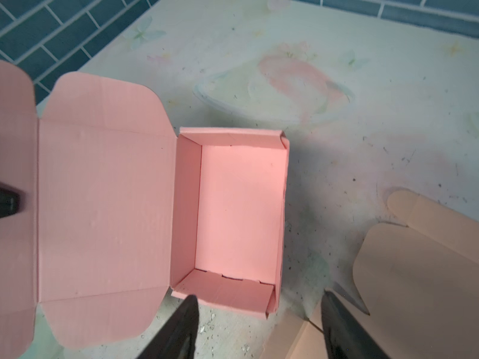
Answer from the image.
Between saying the lid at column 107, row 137 is on the photo's right and saying it is on the photo's left, which is the mistake, the first or the second? The first.
If you guide a person facing the camera toward the lid by clock directions, with 12 straight ahead, is it closer to 3 o'clock or 9 o'clock? 3 o'clock.
